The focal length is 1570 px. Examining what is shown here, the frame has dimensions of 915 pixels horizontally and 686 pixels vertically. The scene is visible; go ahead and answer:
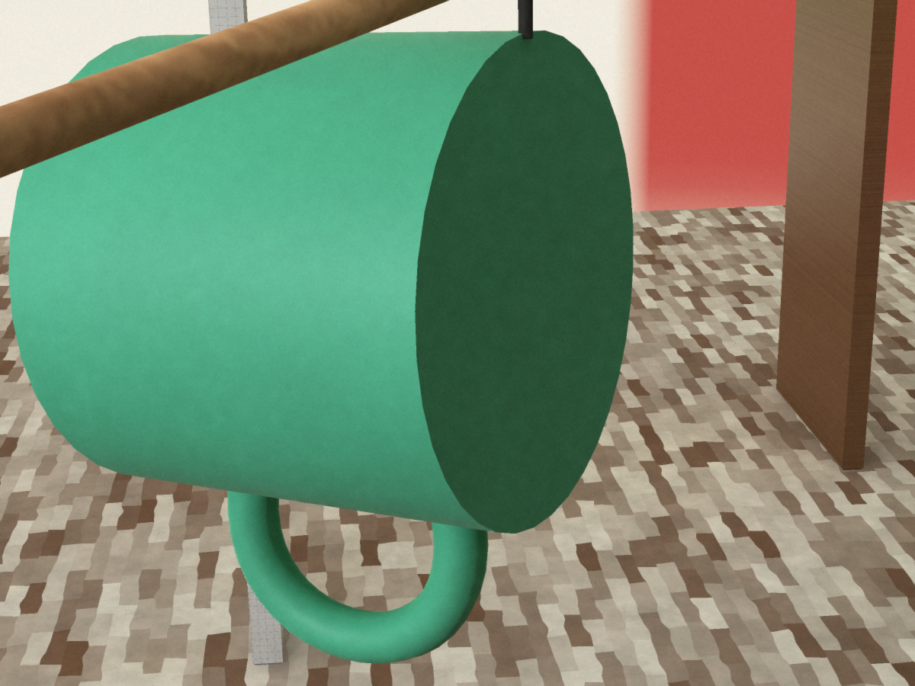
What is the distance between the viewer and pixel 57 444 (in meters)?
2.791

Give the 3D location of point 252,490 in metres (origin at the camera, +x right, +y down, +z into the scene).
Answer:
(-0.036, 0.026, 0.272)

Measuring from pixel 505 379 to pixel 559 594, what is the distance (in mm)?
2011

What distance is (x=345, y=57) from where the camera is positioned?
0.252m

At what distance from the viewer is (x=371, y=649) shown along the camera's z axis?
29.7cm

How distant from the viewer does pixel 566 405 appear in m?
0.276

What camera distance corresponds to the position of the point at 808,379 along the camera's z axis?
2.780 m

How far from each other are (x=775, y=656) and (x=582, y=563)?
0.360m

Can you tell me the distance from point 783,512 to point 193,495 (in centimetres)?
95.4

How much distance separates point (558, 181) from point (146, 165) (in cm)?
6.8

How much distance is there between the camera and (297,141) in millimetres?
241

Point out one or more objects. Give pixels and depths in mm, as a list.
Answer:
- mug (343, 301): 231 mm

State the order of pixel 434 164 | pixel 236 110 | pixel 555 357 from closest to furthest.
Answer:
pixel 434 164, pixel 236 110, pixel 555 357

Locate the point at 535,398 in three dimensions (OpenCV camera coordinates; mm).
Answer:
(13, 9, 265)

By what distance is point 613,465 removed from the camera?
2.662 meters

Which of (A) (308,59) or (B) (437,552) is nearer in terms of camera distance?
(A) (308,59)

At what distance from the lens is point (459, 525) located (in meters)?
0.257
